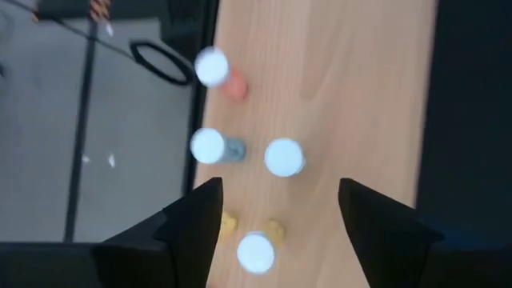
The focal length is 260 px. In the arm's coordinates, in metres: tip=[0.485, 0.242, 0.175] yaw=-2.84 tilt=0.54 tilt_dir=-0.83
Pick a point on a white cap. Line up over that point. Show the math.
White cap: at (254, 251)
Where the gripper would land: (306, 187)
Gap right in the picture ≈ -0.032 m
Gap up in the picture ≈ -0.043 m
Picture right, in the arm's axes = (cos(yaw), sin(yaw)) = (cos(-2.84), sin(-2.84)) = (-0.955, -0.297)
Picture up, in the arm's axes = (-sin(yaw), cos(yaw)) = (0.297, -0.955)
Move = gap right · picture right + gap up · picture up = -0.032 · (-0.955, -0.297) + (-0.043) · (0.297, -0.955) = (0.018, 0.051) m
Goal = tip + move = (0.485, 0.242) + (0.018, 0.051) = (0.503, 0.293) m
Distance to move = √(0.018² + 0.051²) = 0.054 m
Lined up already (within 0.02 m)? 0.054 ≥ 0.02, so no
